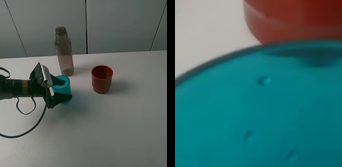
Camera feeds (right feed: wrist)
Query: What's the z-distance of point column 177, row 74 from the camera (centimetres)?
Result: 22.2 centimeters
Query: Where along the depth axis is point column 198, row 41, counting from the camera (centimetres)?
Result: 23.6 centimeters
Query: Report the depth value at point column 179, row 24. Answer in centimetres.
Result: 24.5 centimeters
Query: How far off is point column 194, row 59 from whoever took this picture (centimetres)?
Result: 22.9 centimeters
